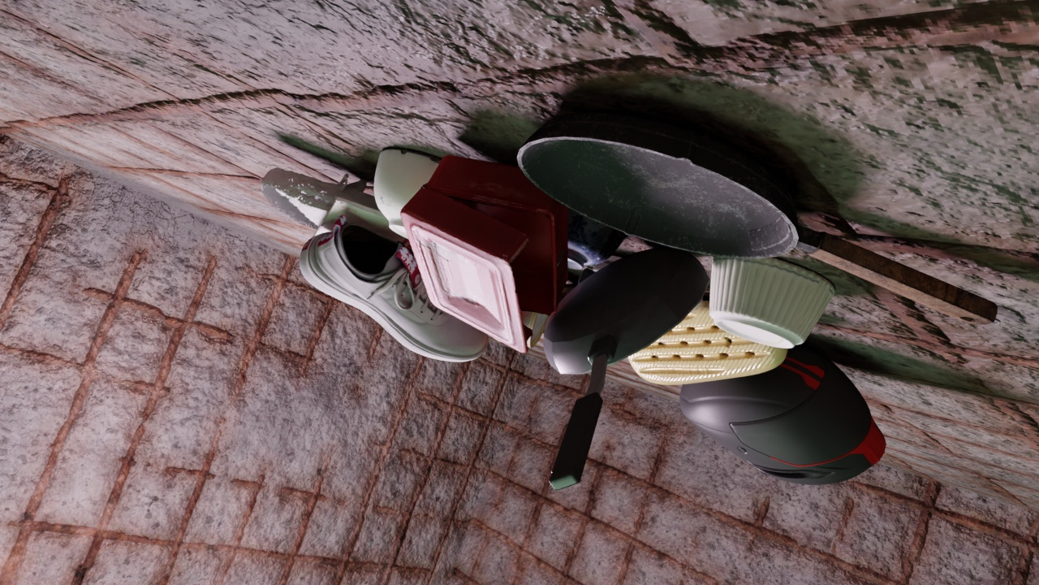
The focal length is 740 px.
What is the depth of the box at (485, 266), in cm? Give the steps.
Edge pixels: (405, 204), (562, 290)
True span parallel to the image plane ≈ 16.8 cm
Span in pixels = √((562 - 405)² + (290 - 204)²) = 179 px
Distance from the camera = focal length × true span / span in pixels = 740 × 16.8 / 179 = 69.5 cm
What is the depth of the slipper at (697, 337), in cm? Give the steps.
Edge pixels: (633, 370), (787, 350)
True span parallel to the image plane ≈ 19.6 cm
Span in pixels = √((787 - 633)² + (370 - 350)²) = 155 px
Distance from the camera = focal length × true span / span in pixels = 740 × 19.6 / 155 = 93.6 cm
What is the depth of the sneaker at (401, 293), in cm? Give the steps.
Edge pixels: (311, 237), (485, 350)
True span parallel to the image plane ≈ 25.7 cm
Span in pixels = √((485 - 311)² + (350 - 237)²) = 207 px
Distance from the camera = focal length × true span / span in pixels = 740 × 25.7 / 207 = 91.9 cm
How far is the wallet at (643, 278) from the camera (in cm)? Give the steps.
Edge pixels: (578, 285), (708, 285)
True span parallel to the image plane ≈ 15.1 cm
Span in pixels = 708 - 578 = 130 px
Distance from the camera = focal length × true span / span in pixels = 740 × 15.1 / 130 = 86.0 cm
